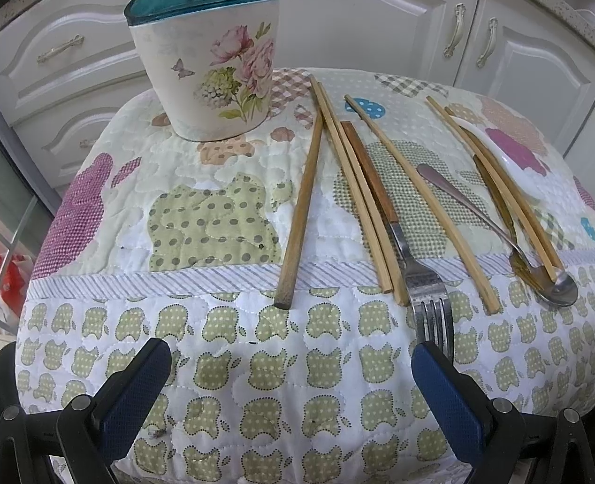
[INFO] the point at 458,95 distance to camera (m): 0.31
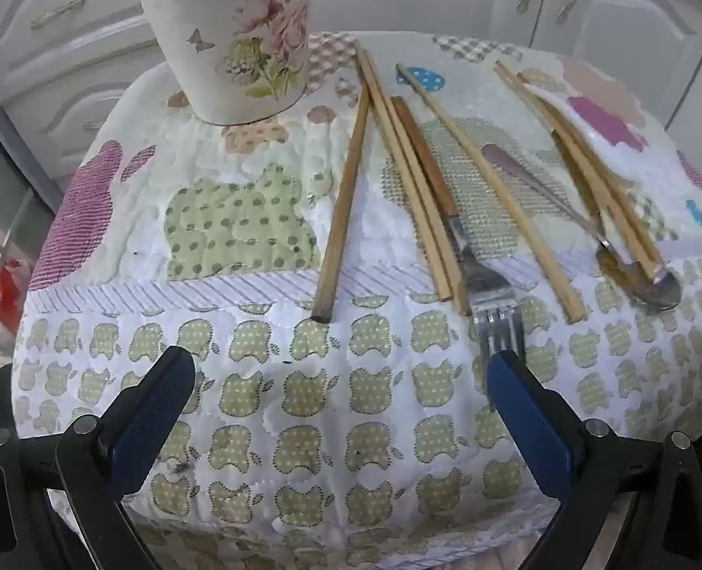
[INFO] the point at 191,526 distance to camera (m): 0.11
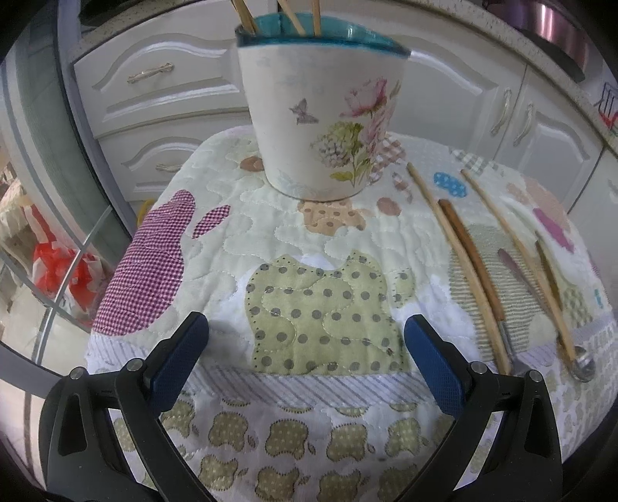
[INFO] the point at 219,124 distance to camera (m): 0.36
